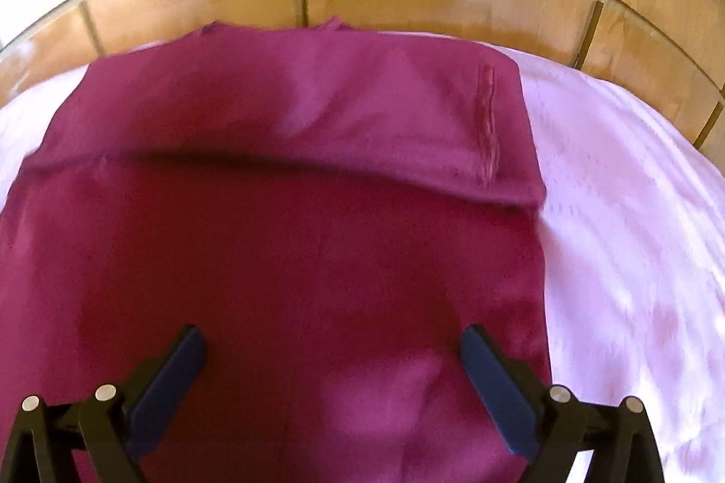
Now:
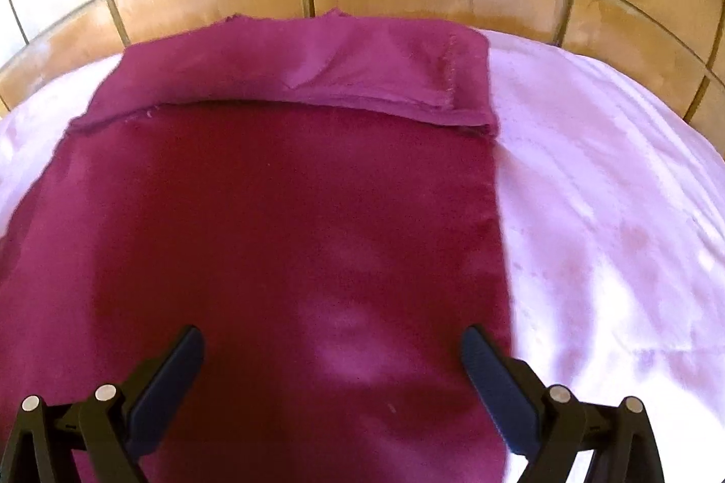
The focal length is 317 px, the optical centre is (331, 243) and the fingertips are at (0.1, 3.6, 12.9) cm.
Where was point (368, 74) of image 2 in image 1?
[385, 122]
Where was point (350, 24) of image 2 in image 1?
[354, 42]
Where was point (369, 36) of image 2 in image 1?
[382, 63]
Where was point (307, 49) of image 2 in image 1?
[303, 80]
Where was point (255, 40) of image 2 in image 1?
[237, 63]
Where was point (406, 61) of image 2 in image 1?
[433, 104]
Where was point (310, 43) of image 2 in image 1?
[306, 70]
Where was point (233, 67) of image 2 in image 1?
[207, 101]
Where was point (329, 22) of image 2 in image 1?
[328, 38]
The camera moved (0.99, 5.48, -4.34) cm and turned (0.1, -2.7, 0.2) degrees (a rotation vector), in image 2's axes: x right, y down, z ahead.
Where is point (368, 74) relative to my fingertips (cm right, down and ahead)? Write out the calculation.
Match in image 1: (385, 122)
Lens distortion: too large to triangulate
Estimated depth ≈ 19.6 cm
Right of the camera ≈ 2.6 cm
Down from the camera ≈ -11.7 cm
Offset = (right, down, depth) - fingertips = (2.6, -11.7, 19.6) - (0.1, 3.6, 12.9) = (2.5, -15.3, 6.7) cm
Between the fingers? no
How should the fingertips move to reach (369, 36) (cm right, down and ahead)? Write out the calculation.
Match in image 1: (382, 63)
Lens distortion: noticeable, but triangulation still works here
Without the rotation = (382, 63) rotated by (-0.1, 2.7, -0.2) degrees = (397, 62)
Disparity in x = 397 - 369 = 28 px
Pixels from centre = 397 - 331 = 66 px
Depth = (focal length × move right - pixels from centre × move ahead) / disparity = (317 × 0.99 - 66 × (-4.34)) / 28 = (313.83 - (-286.44)) / 28 = 600.27 / 28 = 21.4 cm
Right of the camera ≈ 3.1 cm
Down from the camera ≈ -16.6 cm
Offset = (right, down, depth) - fingertips = (3.1, -16.6, 21.4) - (0.1, 3.6, 12.9) = (3.0, -20.2, 8.5) cm
Between the fingers? no
